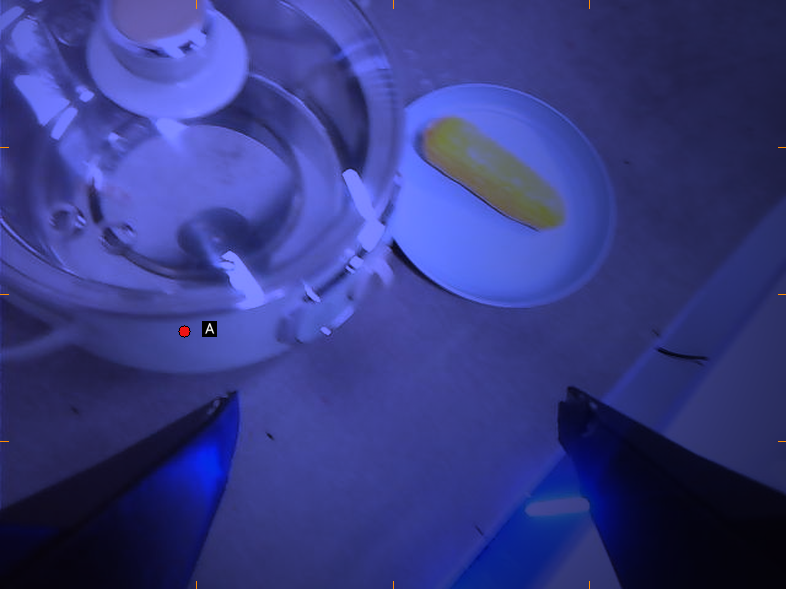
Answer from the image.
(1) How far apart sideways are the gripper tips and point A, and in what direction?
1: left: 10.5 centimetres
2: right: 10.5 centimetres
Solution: 1
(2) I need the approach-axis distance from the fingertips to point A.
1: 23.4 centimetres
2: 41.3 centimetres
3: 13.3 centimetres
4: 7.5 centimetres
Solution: 3
